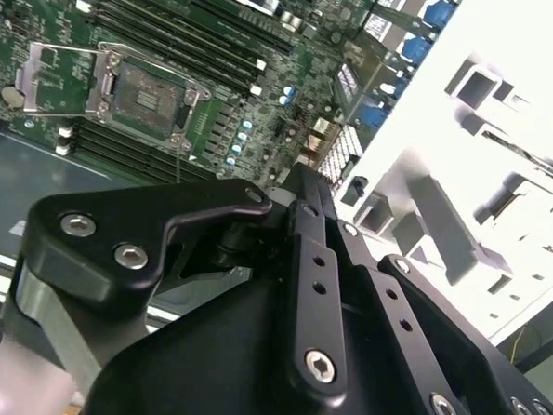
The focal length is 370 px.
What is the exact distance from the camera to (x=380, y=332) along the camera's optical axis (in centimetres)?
8.4

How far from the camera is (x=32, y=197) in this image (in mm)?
313

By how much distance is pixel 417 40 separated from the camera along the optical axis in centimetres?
19.4

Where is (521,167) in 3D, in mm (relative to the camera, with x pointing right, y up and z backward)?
(252, 41, -370)

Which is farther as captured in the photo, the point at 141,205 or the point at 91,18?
the point at 91,18

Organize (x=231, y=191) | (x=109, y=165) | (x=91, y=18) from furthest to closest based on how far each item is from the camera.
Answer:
(x=109, y=165) > (x=91, y=18) > (x=231, y=191)

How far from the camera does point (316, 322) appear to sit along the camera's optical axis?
0.07m

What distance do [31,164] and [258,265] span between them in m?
0.32

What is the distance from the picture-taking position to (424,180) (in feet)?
1.26

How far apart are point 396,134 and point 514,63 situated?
21.7 cm

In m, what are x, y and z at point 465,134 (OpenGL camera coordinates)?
(0.185, 0.071, -0.355)

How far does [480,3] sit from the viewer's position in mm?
154

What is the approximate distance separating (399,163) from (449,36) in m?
0.22

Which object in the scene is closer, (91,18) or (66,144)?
(91,18)

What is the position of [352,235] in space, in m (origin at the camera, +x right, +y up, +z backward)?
(0.026, -0.010, -0.127)

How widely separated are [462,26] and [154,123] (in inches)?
10.74

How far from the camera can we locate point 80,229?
7.3cm

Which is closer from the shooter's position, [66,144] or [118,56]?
[118,56]

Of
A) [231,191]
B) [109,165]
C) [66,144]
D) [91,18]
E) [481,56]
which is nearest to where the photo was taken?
[231,191]

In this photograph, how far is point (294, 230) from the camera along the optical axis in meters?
0.11

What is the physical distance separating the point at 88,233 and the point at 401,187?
1.184 feet

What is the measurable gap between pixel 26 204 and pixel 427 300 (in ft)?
1.06

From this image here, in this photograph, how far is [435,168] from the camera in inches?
14.81
